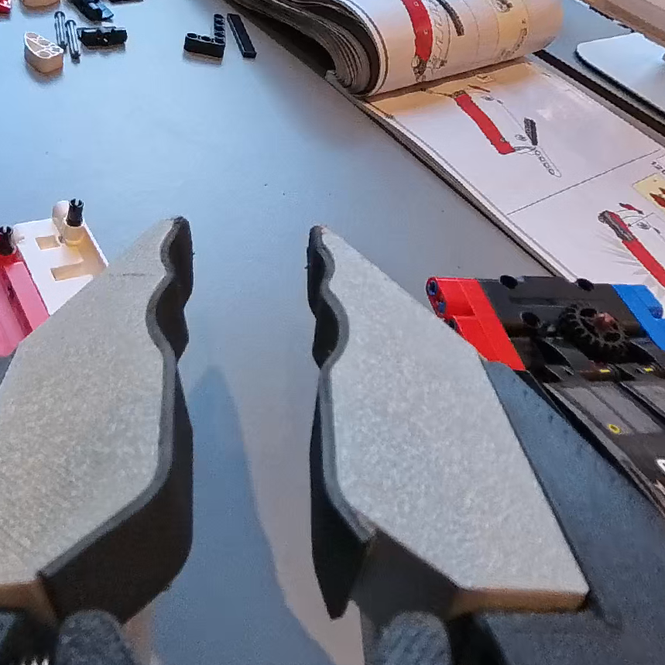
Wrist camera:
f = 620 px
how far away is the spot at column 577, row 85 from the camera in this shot Roughly 0.475 metres from the viewpoint.
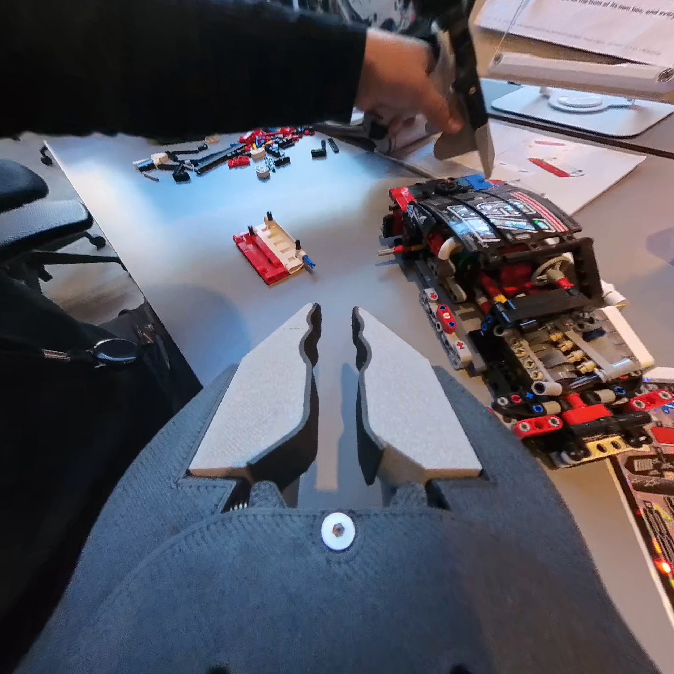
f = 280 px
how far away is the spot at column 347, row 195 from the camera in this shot Roughly 0.360 metres from the viewpoint.
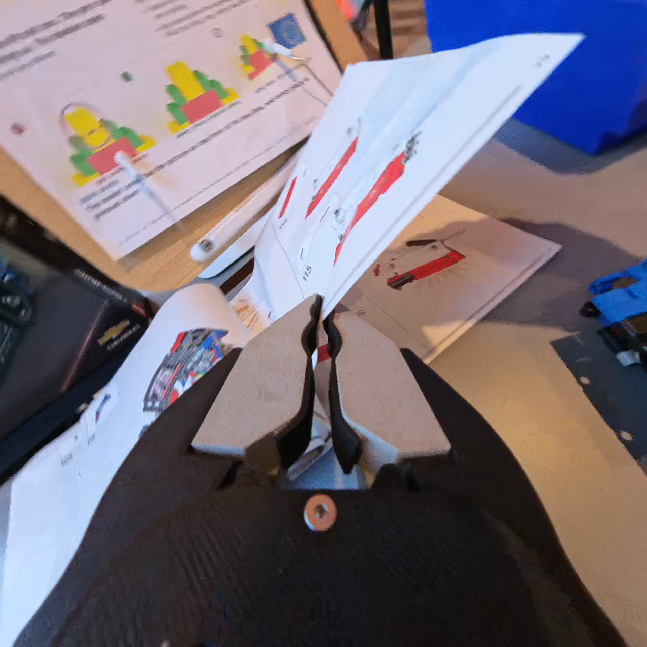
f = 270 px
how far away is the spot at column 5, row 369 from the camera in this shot Roughly 0.283 metres from the viewpoint.
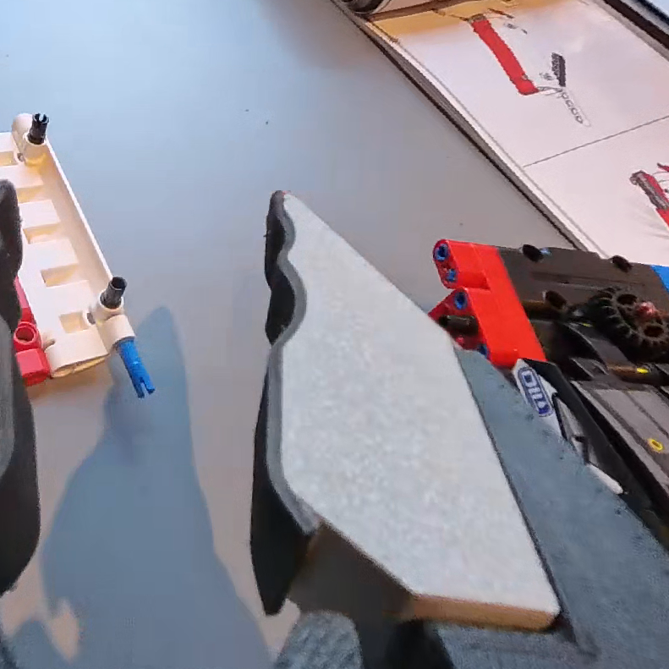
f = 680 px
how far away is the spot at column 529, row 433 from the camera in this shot Roughly 0.091 metres from the viewpoint.
